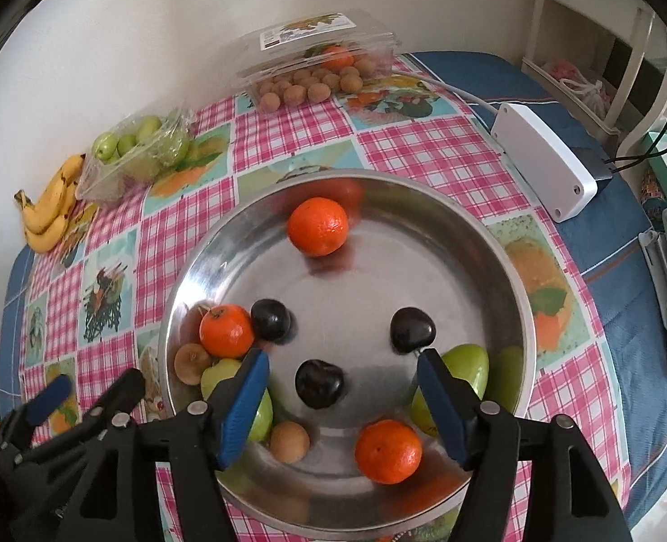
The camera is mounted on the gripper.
pixel x=215, y=442 depth estimate	59 millimeters.
estimated 3D distance, pixel x=215, y=442 to pixel x=466, y=113	328 millimeters.
pixel x=139, y=110 z-depth	293 millimeters.
pixel x=404, y=144 camera range	229 millimeters.
pixel x=494, y=303 depth estimate	145 millimeters.
